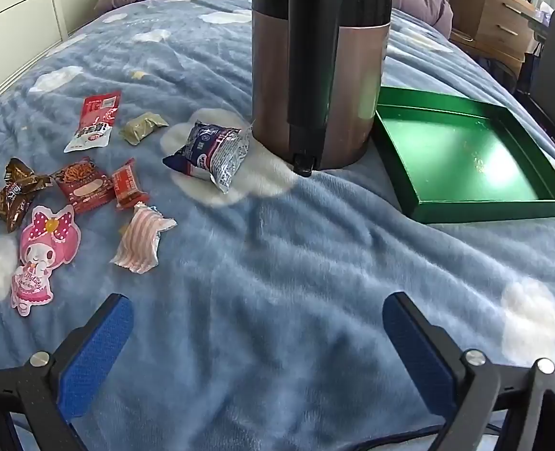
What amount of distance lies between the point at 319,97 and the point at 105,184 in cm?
23.3

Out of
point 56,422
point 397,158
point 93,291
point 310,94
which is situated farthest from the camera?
point 397,158

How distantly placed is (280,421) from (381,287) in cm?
12.4

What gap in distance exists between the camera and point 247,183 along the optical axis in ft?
0.93

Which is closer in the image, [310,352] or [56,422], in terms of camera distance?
[56,422]

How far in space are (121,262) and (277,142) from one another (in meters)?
0.20

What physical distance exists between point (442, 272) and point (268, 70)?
24.3 centimetres

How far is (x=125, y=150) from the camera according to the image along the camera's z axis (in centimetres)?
30.3

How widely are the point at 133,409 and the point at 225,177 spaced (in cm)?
21.6

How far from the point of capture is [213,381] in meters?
0.18

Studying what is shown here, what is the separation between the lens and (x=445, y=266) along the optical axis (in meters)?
0.24

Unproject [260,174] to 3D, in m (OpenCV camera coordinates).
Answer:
(-0.017, -0.050, 0.287)

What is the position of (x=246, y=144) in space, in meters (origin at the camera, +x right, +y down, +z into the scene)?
(-0.032, -0.083, 0.294)

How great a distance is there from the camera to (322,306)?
20.8 centimetres

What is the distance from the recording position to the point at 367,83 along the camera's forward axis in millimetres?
244

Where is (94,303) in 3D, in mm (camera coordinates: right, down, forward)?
(-148, 66, 203)

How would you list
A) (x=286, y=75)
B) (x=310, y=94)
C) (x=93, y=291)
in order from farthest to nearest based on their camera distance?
(x=286, y=75)
(x=93, y=291)
(x=310, y=94)

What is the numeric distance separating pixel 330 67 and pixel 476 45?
1795mm

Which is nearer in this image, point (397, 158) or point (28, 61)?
point (397, 158)

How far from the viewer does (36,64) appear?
1.874 ft

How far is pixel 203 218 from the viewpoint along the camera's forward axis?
26.1cm

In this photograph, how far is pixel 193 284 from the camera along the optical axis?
0.710 feet

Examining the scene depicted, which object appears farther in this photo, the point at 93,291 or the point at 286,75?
the point at 286,75
